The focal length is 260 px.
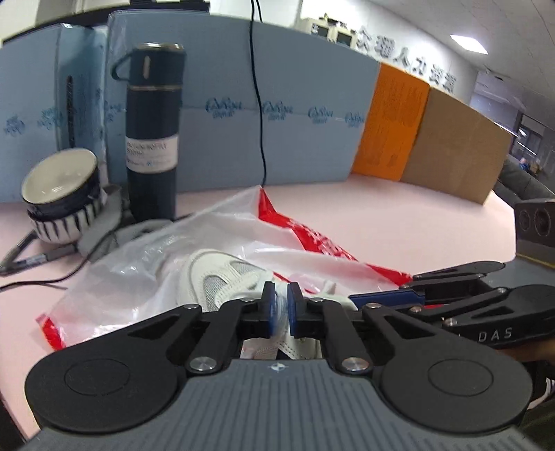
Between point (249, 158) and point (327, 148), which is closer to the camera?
point (249, 158)

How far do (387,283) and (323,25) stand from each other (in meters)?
4.17

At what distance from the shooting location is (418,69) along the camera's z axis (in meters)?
3.78

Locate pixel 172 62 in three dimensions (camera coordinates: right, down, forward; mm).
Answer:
(-111, -172, 218)

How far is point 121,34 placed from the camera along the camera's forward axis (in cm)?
21.6

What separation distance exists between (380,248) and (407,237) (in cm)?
8.8

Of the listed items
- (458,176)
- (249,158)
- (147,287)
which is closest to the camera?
(147,287)

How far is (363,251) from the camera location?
36.7 centimetres

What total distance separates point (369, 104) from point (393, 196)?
0.723 feet

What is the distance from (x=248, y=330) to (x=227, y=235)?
22.0 cm

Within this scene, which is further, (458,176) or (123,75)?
(458,176)

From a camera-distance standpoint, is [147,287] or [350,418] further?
[147,287]

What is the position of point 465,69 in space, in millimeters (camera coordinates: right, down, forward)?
(4070, -3390, 3743)

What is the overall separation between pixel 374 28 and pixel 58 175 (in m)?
4.89

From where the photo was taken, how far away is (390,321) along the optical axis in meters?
0.09

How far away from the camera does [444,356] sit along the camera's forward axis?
2.13 inches

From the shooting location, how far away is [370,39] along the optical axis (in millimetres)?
3396

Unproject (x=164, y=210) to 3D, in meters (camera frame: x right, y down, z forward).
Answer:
(-0.148, -0.021, 0.317)

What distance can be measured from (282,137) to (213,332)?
397 mm

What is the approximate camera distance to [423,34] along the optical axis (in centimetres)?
332.9

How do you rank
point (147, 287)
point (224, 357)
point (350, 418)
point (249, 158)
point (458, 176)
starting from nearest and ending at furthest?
point (350, 418), point (224, 357), point (147, 287), point (249, 158), point (458, 176)

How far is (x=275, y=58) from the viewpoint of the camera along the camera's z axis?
33.6 cm

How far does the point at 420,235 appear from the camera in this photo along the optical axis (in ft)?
1.46
